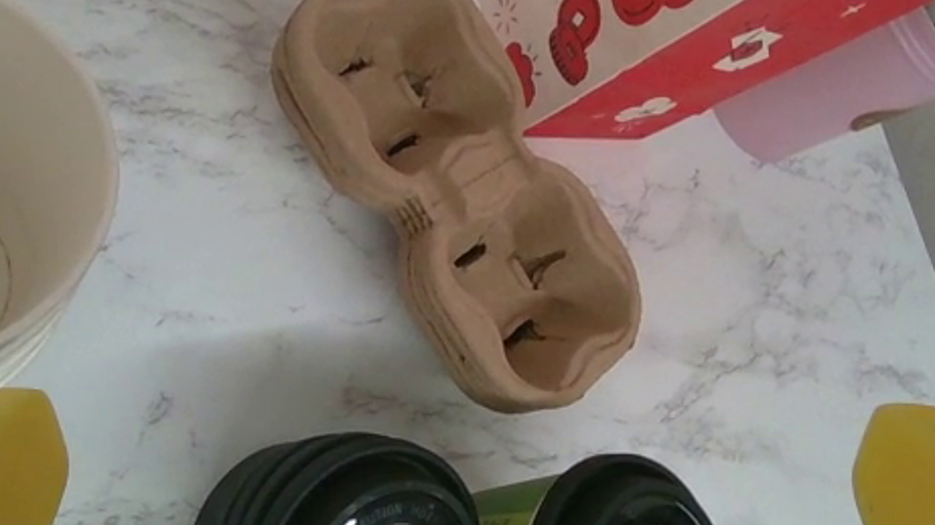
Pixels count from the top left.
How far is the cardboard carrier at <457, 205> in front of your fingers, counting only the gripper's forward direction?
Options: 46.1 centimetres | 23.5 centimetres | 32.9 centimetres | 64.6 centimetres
23.5 centimetres

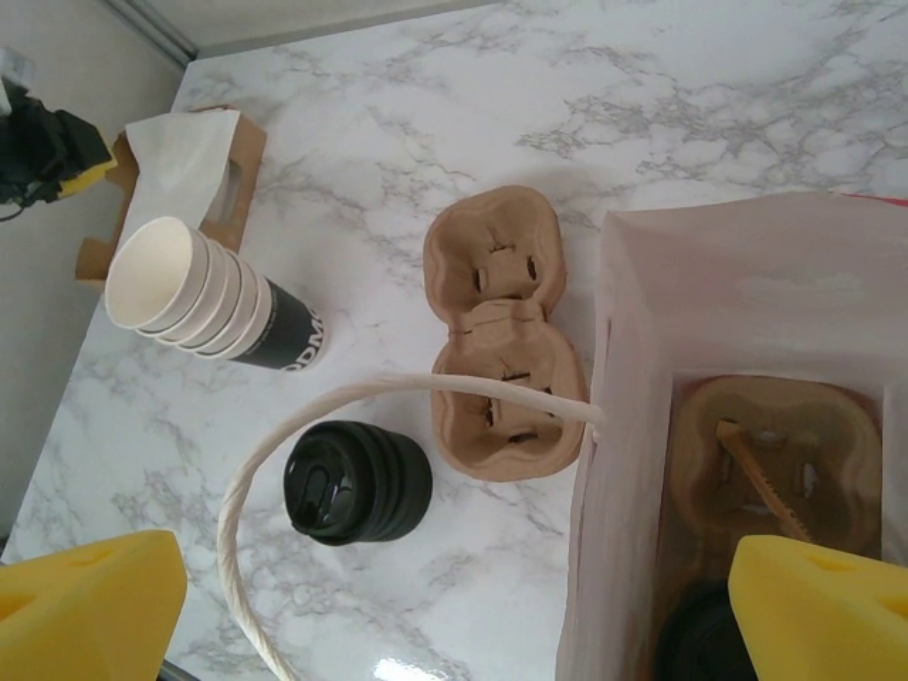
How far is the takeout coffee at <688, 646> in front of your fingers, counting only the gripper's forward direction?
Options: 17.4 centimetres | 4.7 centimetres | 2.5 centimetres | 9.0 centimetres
9.0 centimetres

